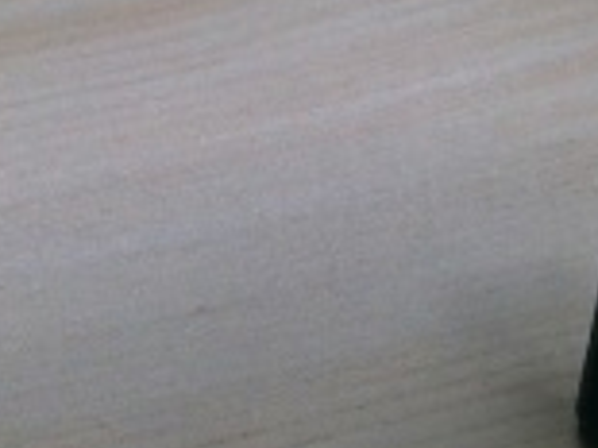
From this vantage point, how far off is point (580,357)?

Depth: 4.5 inches.

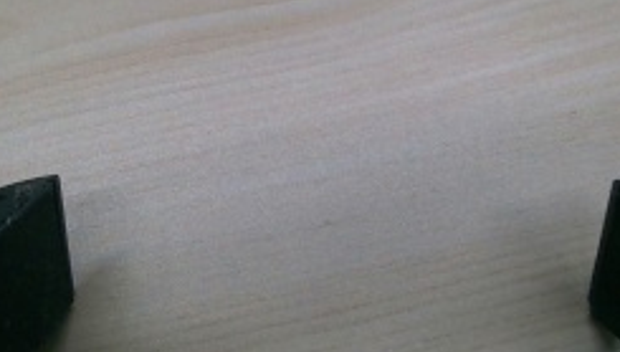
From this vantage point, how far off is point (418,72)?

Depth: 4.9 inches.

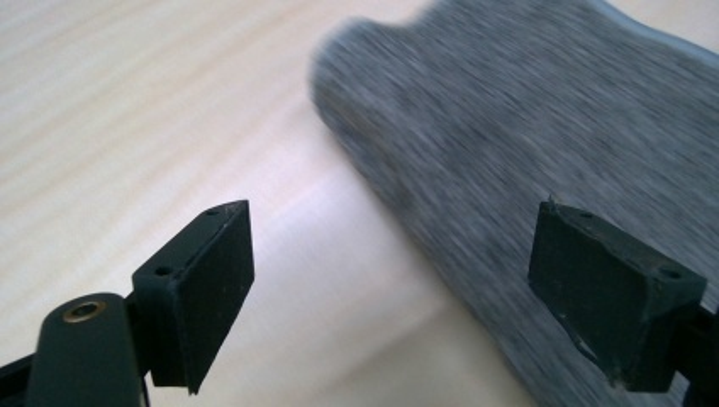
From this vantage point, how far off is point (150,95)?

Depth: 7.6 inches.

